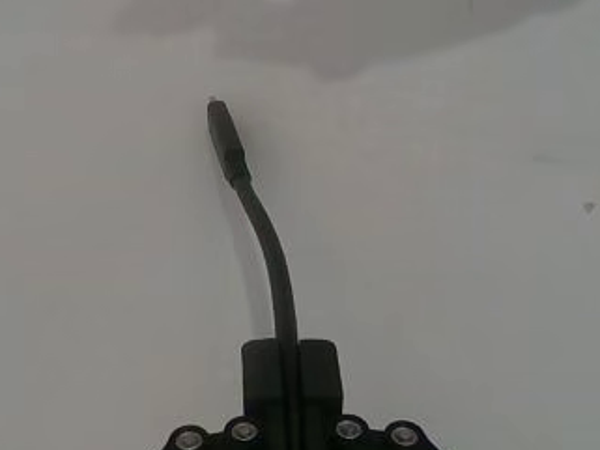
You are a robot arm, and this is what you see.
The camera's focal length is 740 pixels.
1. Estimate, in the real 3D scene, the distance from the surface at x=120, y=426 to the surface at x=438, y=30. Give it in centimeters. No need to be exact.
approx. 15 cm
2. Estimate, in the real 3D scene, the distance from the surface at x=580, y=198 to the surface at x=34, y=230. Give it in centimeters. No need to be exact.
approx. 16 cm
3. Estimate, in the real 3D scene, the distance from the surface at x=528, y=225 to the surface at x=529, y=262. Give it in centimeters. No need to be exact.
approx. 1 cm
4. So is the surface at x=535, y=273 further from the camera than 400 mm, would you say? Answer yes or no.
no
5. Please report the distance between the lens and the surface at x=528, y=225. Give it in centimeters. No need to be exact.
approx. 20 cm
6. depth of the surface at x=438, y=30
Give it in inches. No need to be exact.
approx. 9 in
